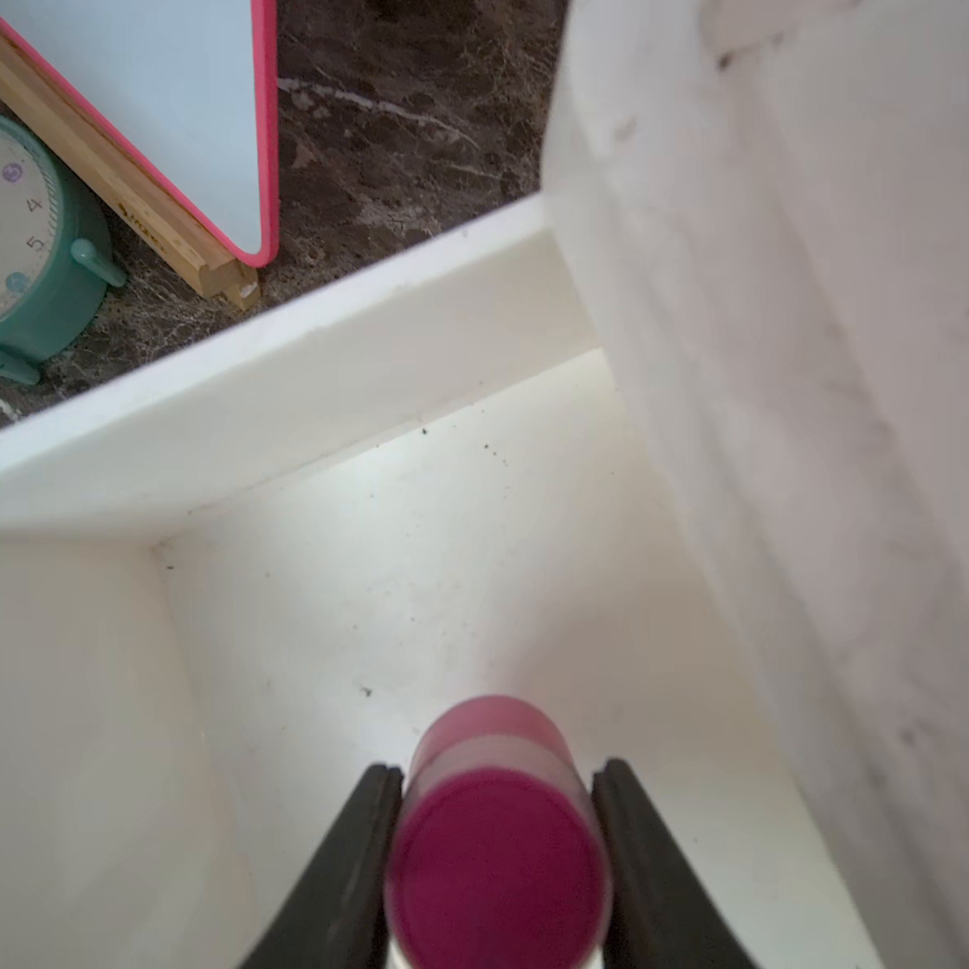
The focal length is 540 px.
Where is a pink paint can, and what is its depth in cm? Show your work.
Pixel: (499, 865)
Edges: (394, 831), (602, 831)
Apparent size = 602 - 394 = 208 px
True size ≈ 2.8 cm
Depth = focal length × true size / apparent size = 540 × 2.8 / 208 = 7.3 cm
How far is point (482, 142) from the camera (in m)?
0.333
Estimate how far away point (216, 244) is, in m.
0.264
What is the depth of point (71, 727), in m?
0.101
